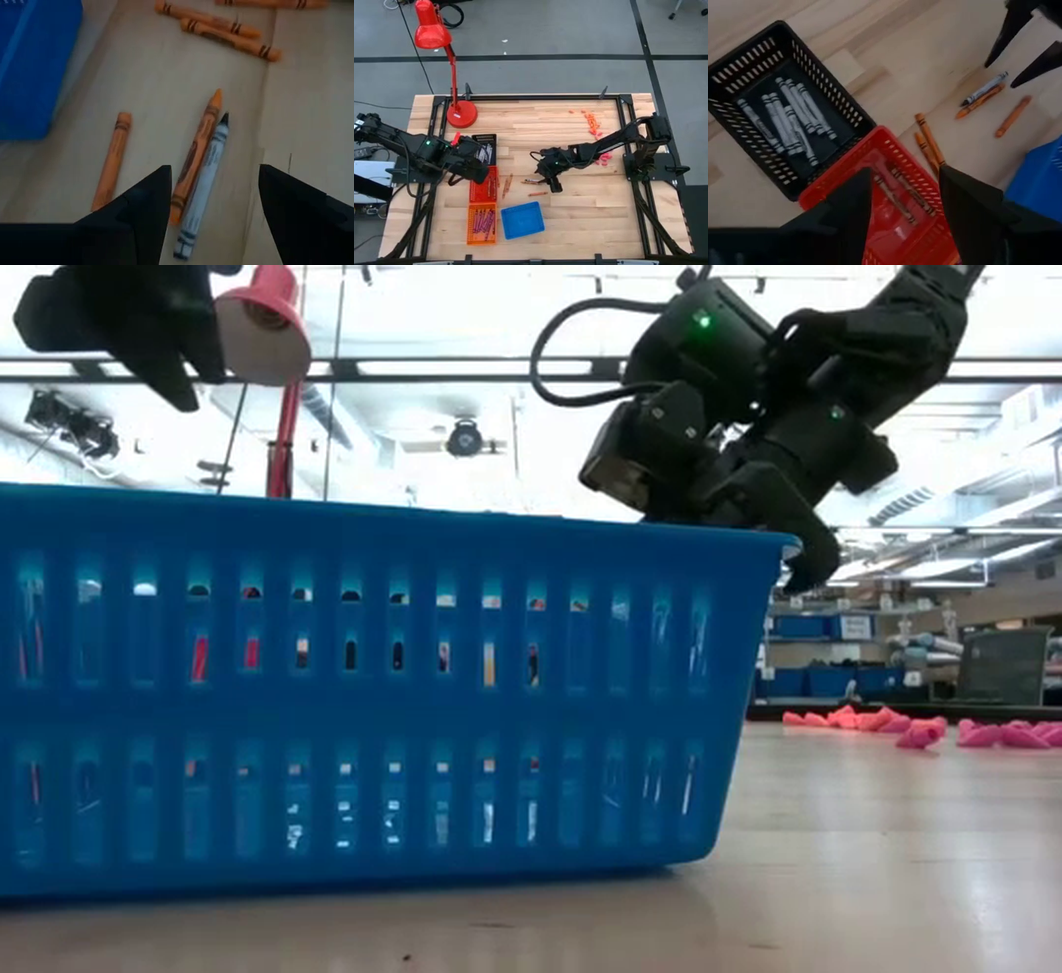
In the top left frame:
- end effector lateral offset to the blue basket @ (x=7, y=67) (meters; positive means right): -0.097
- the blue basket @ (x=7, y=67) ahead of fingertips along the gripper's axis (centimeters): 1.8
